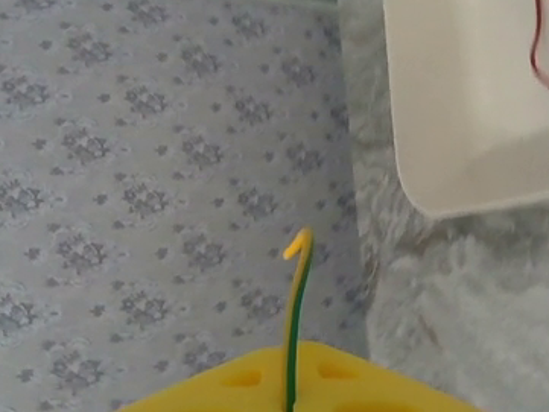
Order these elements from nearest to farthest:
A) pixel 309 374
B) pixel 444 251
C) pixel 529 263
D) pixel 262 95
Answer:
pixel 309 374 → pixel 529 263 → pixel 444 251 → pixel 262 95

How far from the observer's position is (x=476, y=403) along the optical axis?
48.0 centimetres

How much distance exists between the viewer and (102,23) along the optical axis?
0.678 meters

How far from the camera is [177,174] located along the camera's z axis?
0.675 m

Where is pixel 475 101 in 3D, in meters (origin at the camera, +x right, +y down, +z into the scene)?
(0.160, -0.084, 0.465)

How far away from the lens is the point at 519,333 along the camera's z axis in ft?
1.431

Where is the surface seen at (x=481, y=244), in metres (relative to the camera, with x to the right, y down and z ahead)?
(0.164, 0.030, 0.473)

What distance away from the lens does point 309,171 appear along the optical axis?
2.407ft

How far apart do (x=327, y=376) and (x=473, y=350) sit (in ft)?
1.435

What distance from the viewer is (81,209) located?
63.2cm

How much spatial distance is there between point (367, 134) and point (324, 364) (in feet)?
1.887

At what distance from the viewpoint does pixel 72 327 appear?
23.86 inches

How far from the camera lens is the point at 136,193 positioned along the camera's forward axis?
2.146ft

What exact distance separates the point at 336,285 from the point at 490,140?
12.40 inches

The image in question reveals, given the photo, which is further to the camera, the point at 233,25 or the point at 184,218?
the point at 233,25

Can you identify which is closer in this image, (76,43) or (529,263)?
(529,263)

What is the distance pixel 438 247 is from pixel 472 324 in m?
0.073

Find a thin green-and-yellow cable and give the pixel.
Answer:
(294, 295)
